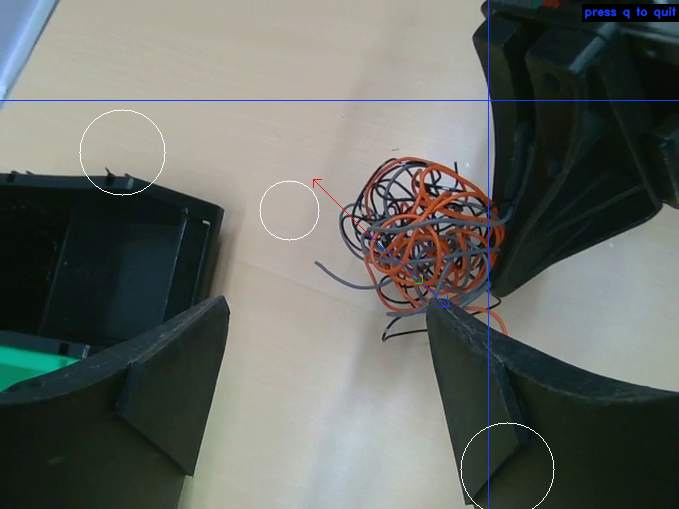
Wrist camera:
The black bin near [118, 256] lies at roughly 35 centimeters from the camera.
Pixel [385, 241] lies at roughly 20 centimeters from the camera.
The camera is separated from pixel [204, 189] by 36 centimeters.
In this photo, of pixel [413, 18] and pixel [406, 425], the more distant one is pixel [413, 18].
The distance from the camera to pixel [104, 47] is 42 centimeters.
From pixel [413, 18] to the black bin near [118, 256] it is 32 centimeters.
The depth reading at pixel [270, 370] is 31 centimeters.
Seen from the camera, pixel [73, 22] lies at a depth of 44 centimeters.
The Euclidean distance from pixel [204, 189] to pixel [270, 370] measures 16 centimeters.
